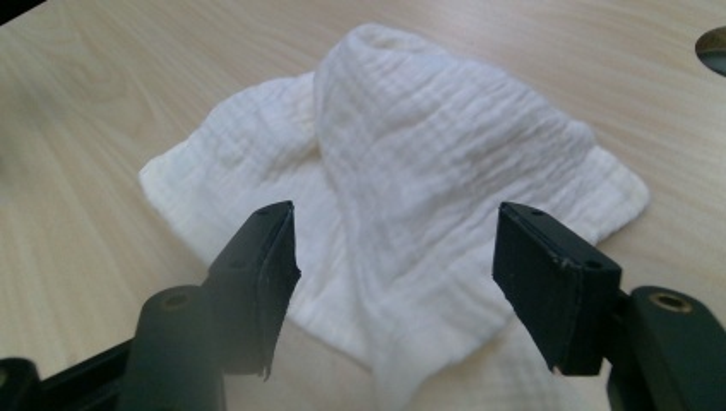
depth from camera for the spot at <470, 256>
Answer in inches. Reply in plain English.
The z-distance from the camera to the spot at <470, 256> is 7 in.
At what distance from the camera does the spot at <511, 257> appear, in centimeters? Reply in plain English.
The depth of the spot at <511, 257> is 9 cm.
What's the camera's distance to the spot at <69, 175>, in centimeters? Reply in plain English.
The depth of the spot at <69, 175> is 25 cm.
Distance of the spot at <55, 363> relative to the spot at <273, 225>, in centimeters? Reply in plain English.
Between the spot at <273, 225> and the spot at <55, 363>, the distance is 17 cm.
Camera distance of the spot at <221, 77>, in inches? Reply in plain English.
Relative to the camera, the spot at <221, 77> sits at a depth of 11 in.
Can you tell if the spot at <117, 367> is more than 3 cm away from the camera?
Yes.
